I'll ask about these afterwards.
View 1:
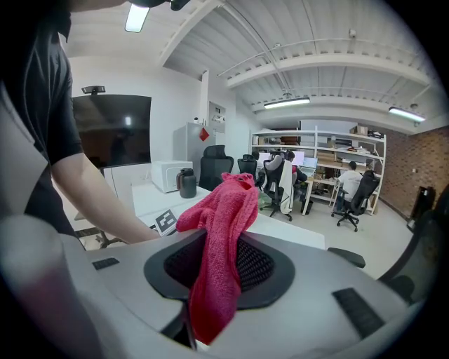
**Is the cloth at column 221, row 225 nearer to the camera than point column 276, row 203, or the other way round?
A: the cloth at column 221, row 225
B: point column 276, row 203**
A: the cloth at column 221, row 225

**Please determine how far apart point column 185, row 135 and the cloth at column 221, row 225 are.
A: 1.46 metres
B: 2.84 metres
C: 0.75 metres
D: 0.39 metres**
A: 1.46 metres

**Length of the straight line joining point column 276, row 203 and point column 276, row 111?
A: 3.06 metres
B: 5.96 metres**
A: 3.06 metres

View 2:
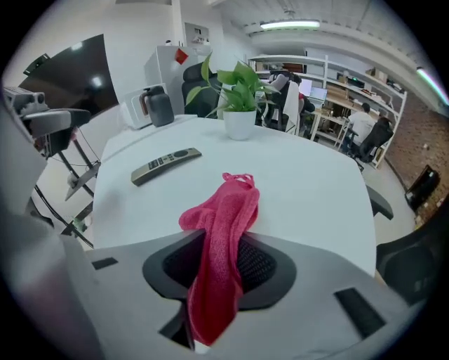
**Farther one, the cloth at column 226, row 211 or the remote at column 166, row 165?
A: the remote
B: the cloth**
A: the remote

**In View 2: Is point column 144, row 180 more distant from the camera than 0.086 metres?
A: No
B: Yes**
B: Yes

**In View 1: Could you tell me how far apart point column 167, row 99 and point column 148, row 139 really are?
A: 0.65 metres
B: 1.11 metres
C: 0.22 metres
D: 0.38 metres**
B: 1.11 metres

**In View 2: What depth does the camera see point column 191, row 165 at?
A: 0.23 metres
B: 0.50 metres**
A: 0.23 metres

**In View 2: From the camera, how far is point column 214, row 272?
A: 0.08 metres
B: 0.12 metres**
A: 0.08 metres

